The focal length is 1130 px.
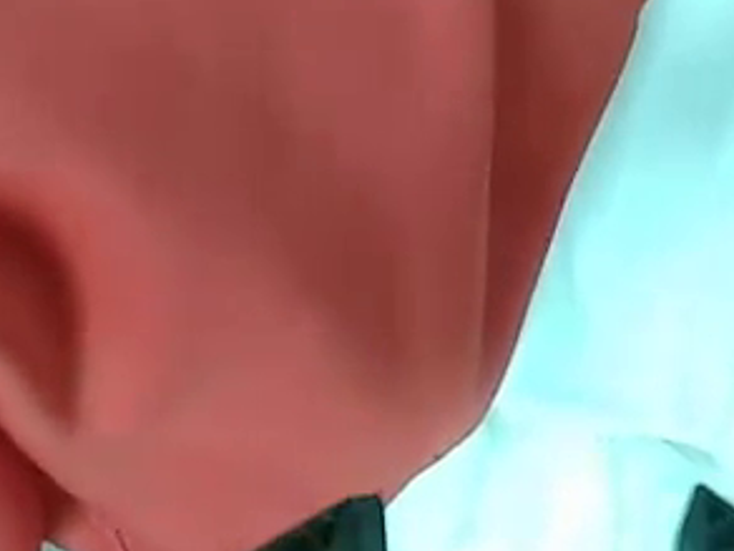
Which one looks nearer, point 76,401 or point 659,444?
point 76,401

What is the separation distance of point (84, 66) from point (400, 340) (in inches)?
2.08

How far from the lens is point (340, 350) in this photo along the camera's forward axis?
137 mm

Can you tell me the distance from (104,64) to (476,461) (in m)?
0.102

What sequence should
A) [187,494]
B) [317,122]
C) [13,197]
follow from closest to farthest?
1. [13,197]
2. [317,122]
3. [187,494]

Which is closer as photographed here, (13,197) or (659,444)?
(13,197)

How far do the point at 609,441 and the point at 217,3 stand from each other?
110mm

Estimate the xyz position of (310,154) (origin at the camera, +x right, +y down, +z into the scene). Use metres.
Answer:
(-0.006, -0.013, 0.128)

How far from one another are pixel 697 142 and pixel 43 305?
0.115 metres

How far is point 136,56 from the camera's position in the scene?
0.371ft

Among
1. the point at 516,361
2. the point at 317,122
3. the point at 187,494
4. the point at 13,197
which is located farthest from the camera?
the point at 516,361

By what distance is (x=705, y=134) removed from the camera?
18.5 centimetres

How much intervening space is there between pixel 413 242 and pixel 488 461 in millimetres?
62

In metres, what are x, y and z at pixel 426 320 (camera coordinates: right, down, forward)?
(0.008, 0.006, 0.145)

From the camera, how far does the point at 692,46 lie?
183mm

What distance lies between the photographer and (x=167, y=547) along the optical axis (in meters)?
0.170

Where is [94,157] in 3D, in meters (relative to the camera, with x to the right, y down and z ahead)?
(-0.026, -0.011, 0.110)

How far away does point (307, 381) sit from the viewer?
13.8cm

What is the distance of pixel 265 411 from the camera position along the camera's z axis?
0.138 m

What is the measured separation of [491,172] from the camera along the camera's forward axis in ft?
0.520

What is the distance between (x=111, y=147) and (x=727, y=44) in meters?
0.112

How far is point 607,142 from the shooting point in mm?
185

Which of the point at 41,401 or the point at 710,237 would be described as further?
the point at 710,237
